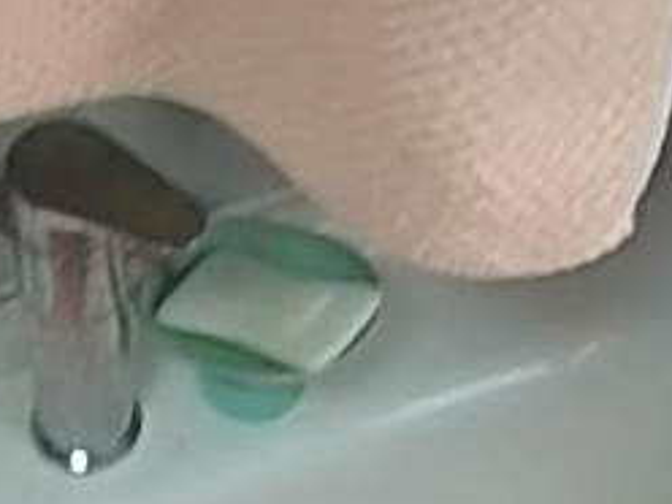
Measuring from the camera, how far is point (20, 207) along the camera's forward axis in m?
0.603

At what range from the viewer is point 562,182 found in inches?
17.74

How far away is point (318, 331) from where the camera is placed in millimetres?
687

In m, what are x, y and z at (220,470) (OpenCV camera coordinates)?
(-0.054, 0.101, 0.762)

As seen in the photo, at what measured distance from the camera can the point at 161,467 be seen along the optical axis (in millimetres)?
758

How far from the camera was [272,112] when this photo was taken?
0.460 m

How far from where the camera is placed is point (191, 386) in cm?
76.9

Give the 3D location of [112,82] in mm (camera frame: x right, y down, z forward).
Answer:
(-64, -49, 466)

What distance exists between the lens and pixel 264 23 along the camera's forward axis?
443mm

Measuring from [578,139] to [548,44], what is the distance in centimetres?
4.2

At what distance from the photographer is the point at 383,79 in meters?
0.418

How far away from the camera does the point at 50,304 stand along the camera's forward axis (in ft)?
2.141

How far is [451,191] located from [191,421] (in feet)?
1.149

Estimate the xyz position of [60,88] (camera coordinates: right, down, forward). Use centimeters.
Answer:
(-7.8, -4.6, 45.6)
